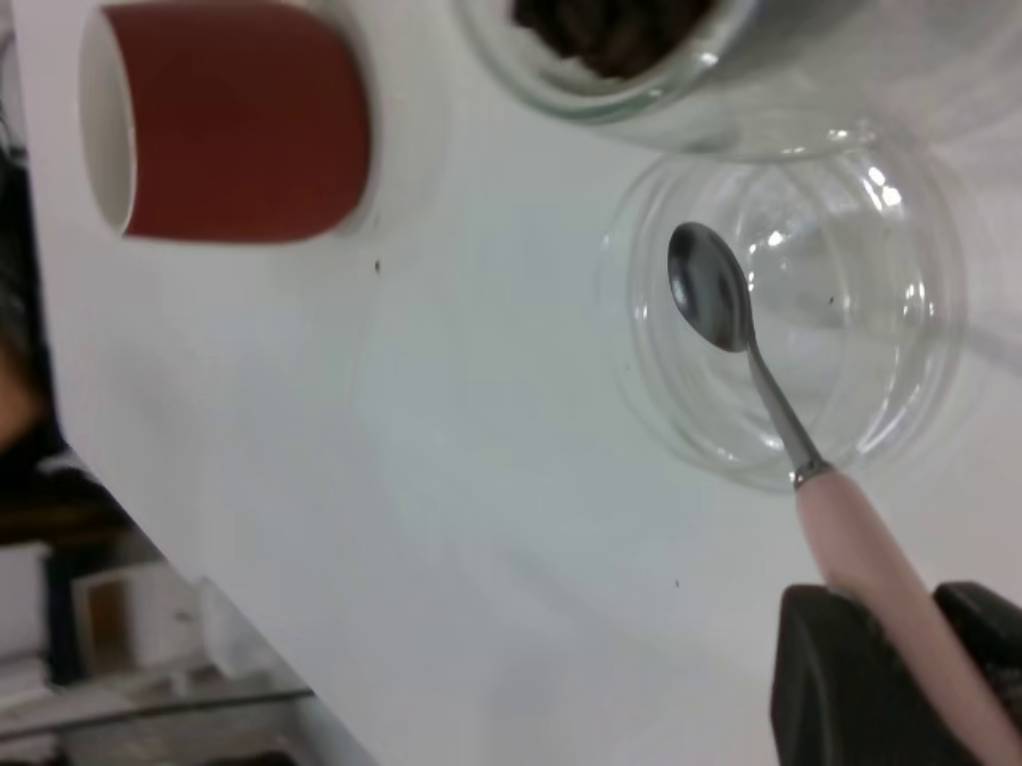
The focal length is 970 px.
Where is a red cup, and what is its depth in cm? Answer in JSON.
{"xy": [225, 112], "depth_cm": 33.1}
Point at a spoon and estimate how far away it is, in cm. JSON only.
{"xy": [966, 709], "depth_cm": 11.5}
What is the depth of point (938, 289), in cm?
19.9
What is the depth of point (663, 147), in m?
0.25
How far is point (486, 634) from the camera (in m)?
0.37
